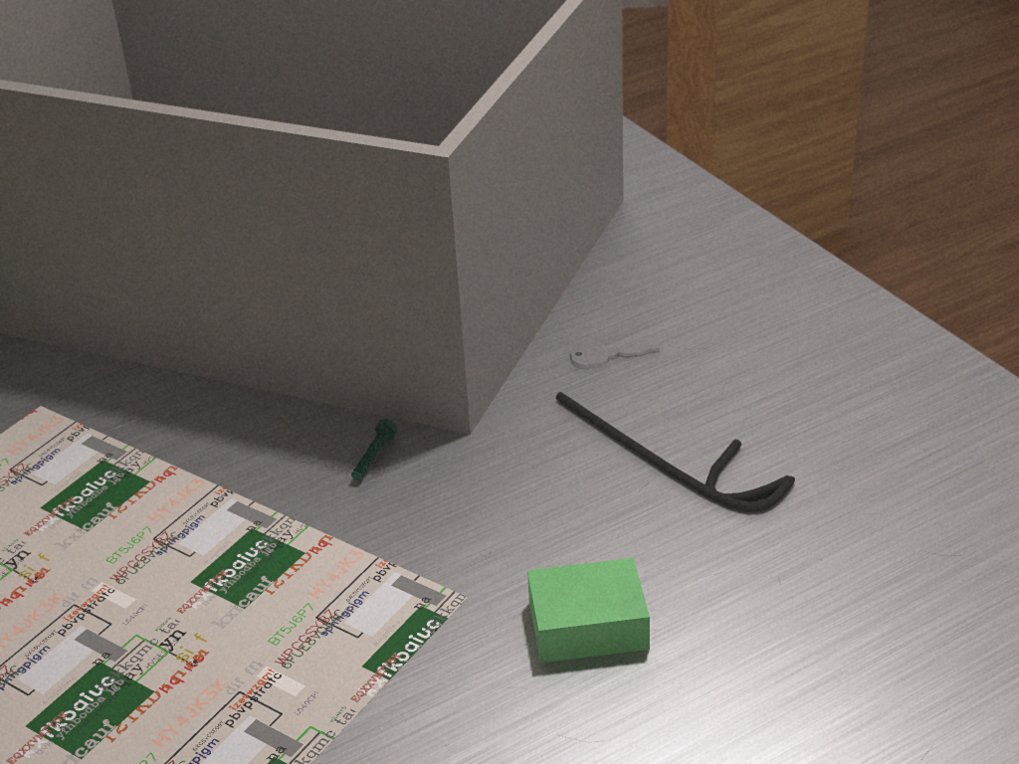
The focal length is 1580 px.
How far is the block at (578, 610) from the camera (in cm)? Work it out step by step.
True span: about 5.1 cm
Opposite edges: (533, 616), (644, 602)
Span in the image = sqrt((644 - 533)^2 + (616 - 602)^2) = 112 px
Distance from the camera = focal length * true span / span in the image = 1580 * 5.1 / 112 = 71.9 cm
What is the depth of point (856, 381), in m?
0.88
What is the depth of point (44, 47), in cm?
104.1
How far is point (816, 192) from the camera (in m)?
2.56
